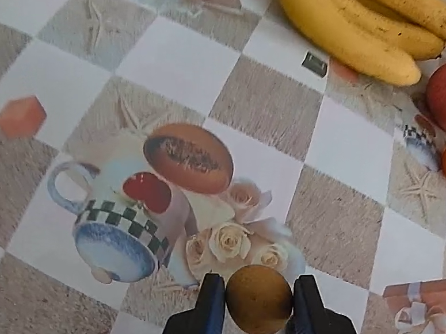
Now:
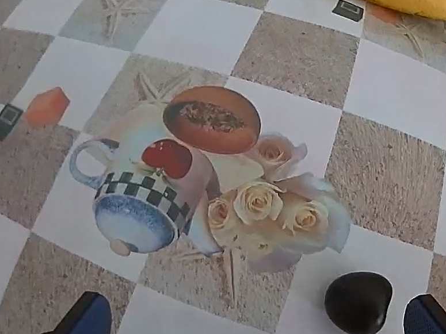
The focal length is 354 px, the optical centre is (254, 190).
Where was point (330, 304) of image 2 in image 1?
[288, 332]
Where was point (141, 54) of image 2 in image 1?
[123, 77]
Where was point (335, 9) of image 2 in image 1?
[304, 62]
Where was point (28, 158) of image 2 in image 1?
[1, 171]
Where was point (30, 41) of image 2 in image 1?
[4, 36]
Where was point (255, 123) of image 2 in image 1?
[228, 167]
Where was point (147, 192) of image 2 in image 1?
[128, 223]
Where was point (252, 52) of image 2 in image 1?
[229, 95]
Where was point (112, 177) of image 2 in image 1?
[93, 205]
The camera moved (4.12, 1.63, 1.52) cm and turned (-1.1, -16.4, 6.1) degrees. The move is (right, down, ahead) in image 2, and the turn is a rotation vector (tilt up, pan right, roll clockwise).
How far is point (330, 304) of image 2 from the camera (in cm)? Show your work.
In image 1: (288, 332)
Lens distortion: too large to triangulate
Estimated depth ~ 14.0 cm
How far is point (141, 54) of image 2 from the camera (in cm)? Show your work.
In image 1: (123, 77)
Lens distortion: too large to triangulate
Estimated depth ~ 19.8 cm
